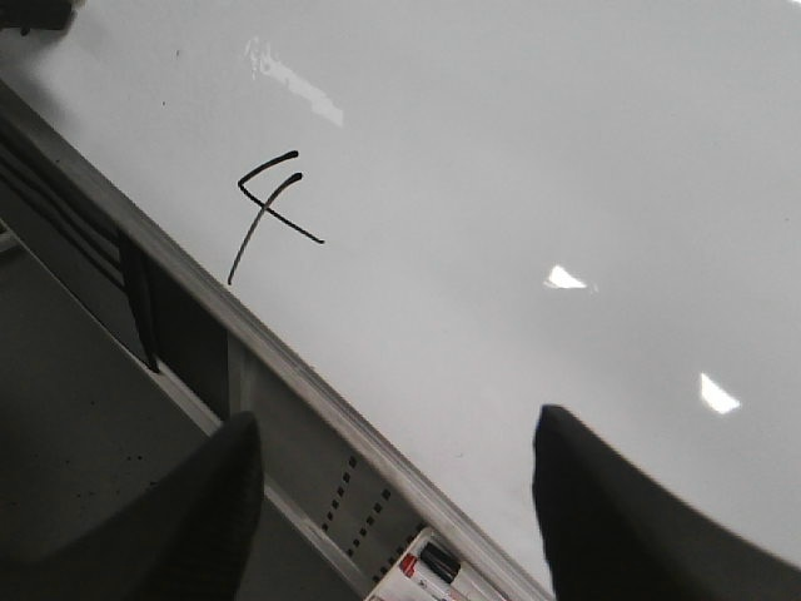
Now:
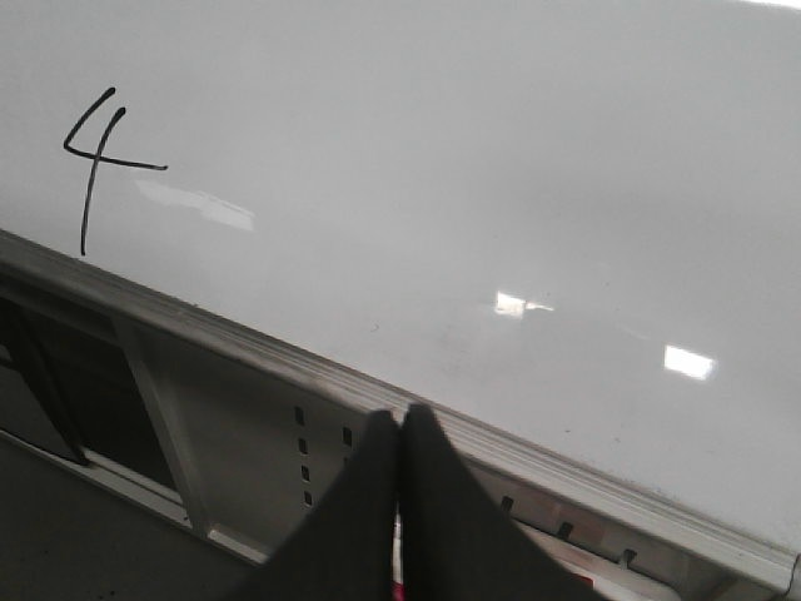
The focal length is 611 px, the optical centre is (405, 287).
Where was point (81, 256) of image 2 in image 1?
[227, 284]
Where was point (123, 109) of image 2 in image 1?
[300, 175]
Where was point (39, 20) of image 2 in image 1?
[247, 60]
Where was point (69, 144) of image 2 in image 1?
[243, 184]
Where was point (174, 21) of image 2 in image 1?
[370, 116]
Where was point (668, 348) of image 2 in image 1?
hidden
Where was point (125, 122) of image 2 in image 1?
[299, 187]
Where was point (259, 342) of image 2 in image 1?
[356, 422]
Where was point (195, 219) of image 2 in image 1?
[334, 296]
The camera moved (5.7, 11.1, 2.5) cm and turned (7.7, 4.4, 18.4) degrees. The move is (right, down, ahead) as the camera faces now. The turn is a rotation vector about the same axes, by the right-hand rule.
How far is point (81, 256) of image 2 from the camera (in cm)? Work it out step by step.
In image 1: (227, 284)
Lens distortion: small
With the camera's turn undone = (227, 284) rotated by (-7.7, -4.4, -18.4) degrees = (194, 433)
Parallax in y = 433 − 256 = 177 px
Pixels from centre = 433 − 287 = 146 px
Depth = (focal length × move down − pixels from centre × move ahead) ÷ parallax = (611 × 11.1 − 146 × 2.5) ÷ 177 = (6782.1 − 365) ÷ 177 = 6417.1 ÷ 177 = 36.3 cm
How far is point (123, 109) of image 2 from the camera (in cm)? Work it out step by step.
In image 1: (300, 175)
Lens distortion: small
With the camera's turn undone = (300, 175) rotated by (-7.7, -4.4, -18.4) degrees = (236, 302)
Parallax in y = 302 − 109 = 193 px
Pixels from centre = 302 − 287 = 15 px
Depth = (focal length × move down − pixels from centre × move ahead) ÷ parallax = (611 × 11.1 − 15 × 2.5) ÷ 193 = (6782.1 − 37.5) ÷ 193 = 6744.6 ÷ 193 = 34.9 cm
